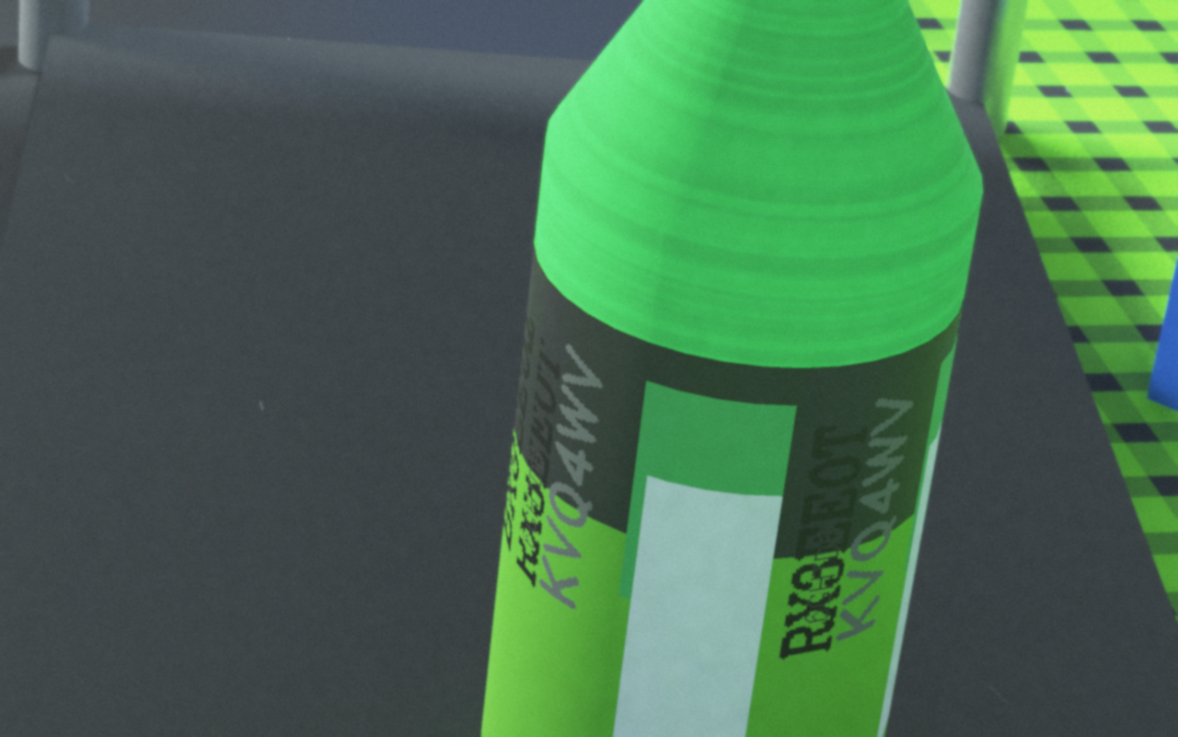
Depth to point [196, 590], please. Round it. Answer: 0.60 metres.
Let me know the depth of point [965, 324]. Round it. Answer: 0.72 metres.
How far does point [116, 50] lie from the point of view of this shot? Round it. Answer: 0.80 metres.
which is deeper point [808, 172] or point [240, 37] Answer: Point [240, 37].
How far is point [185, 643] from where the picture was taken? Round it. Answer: 0.58 metres.
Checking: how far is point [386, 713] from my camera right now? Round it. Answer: 0.57 metres.
